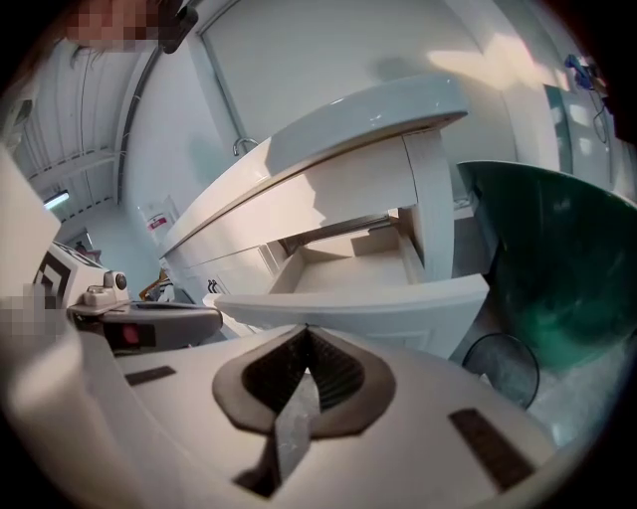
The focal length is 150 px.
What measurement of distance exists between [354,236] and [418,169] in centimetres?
18.9

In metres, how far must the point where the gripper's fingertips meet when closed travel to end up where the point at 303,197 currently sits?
0.176

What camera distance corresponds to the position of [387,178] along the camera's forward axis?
0.165 metres

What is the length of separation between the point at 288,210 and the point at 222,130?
2.860 ft

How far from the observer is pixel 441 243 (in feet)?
0.586

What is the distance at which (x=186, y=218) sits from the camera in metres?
0.273

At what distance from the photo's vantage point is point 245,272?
0.356 meters

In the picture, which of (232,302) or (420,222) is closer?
(232,302)

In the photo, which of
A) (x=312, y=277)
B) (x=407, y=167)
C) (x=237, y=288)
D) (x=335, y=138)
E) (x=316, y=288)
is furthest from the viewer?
(x=237, y=288)

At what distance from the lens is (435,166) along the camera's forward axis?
0.136m

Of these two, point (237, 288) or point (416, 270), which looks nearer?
point (416, 270)

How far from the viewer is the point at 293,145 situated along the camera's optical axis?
143 millimetres

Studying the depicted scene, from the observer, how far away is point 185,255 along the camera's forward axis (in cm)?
43.9

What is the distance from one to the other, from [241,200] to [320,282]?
0.219 metres

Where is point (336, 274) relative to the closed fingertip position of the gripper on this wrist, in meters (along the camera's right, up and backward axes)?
(0.052, 0.012, -0.207)

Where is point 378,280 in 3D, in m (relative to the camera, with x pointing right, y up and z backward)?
(0.114, -0.046, -0.257)

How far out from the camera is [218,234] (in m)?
0.312

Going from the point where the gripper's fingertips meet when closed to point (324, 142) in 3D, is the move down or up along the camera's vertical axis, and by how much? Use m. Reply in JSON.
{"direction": "up", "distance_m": 0.169}

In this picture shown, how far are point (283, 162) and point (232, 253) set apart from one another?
10.20 inches

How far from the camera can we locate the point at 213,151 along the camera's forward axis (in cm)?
66.9

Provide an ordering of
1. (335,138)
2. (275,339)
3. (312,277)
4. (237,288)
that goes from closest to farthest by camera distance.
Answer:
(275,339), (335,138), (312,277), (237,288)

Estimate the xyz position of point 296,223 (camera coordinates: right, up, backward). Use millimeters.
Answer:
(-31, 52, -240)

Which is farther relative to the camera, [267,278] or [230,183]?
[267,278]

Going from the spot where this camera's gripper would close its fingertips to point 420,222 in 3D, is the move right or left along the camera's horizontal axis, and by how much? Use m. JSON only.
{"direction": "right", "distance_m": 0.151}

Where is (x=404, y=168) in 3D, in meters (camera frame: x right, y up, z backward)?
(0.108, 0.105, -0.152)

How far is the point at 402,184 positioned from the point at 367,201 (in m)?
0.050

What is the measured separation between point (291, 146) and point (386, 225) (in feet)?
0.794
